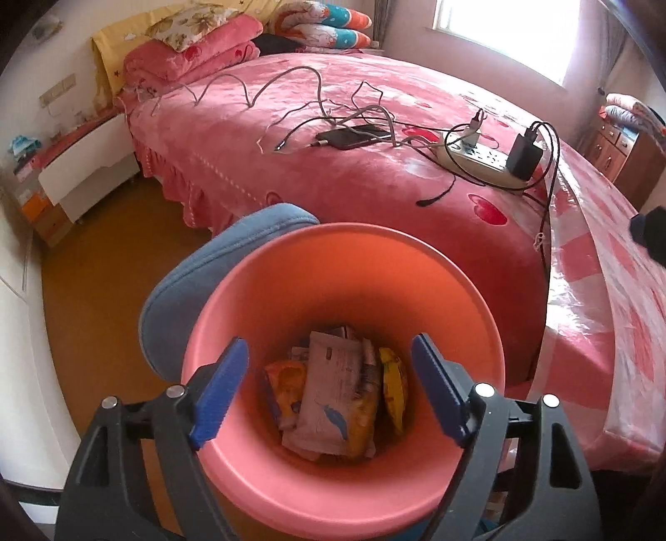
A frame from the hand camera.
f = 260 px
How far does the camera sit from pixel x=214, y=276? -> 214 millimeters
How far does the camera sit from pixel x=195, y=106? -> 507 millimeters
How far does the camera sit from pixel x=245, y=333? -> 187 millimeters
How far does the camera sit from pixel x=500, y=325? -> 218 millimeters
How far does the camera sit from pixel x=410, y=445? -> 194 millimeters
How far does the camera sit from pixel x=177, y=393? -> 66 millimeters
